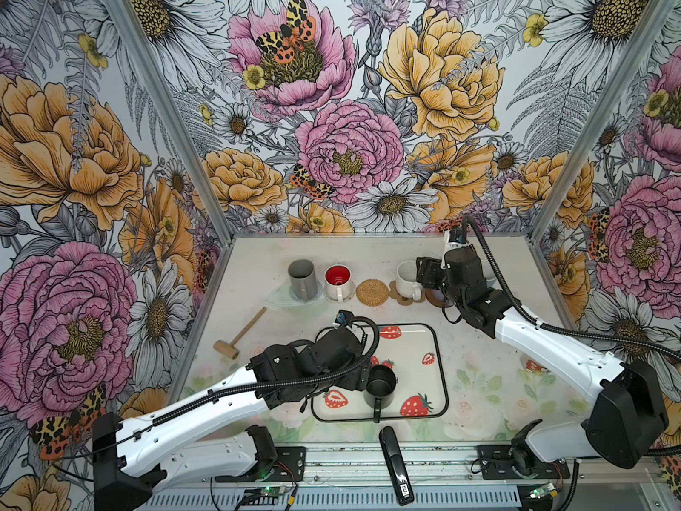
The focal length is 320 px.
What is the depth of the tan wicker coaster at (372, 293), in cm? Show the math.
Actual span ≈ 10.8 cm
Opposite edges: (361, 282), (383, 304)
Span in pixels = √((383 - 361)² + (304 - 282)²) = 31 px
Depth = focal length · actual span / span in pixels = 320 · 10.8 / 31 = 111.5 cm
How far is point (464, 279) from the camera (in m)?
0.62
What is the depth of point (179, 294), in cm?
97.4
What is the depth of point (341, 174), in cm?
108.5
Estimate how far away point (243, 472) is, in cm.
63.4
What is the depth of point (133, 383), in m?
0.77
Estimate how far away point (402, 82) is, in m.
0.88
